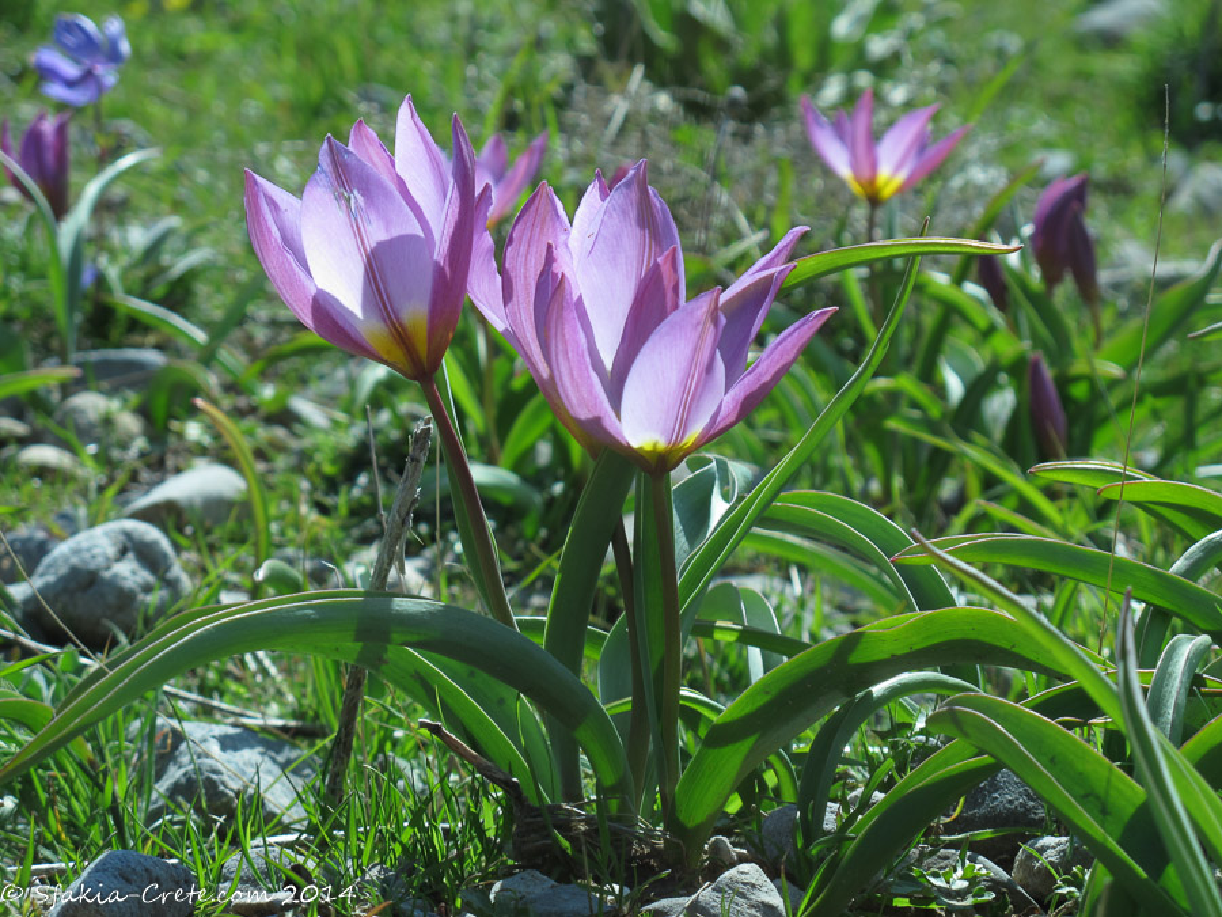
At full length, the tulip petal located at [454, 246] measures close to 4.2 cm.
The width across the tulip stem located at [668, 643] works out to 0.3 cm.
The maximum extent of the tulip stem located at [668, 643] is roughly 6.1 cm.
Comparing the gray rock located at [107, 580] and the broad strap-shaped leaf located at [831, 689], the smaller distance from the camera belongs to the broad strap-shaped leaf.
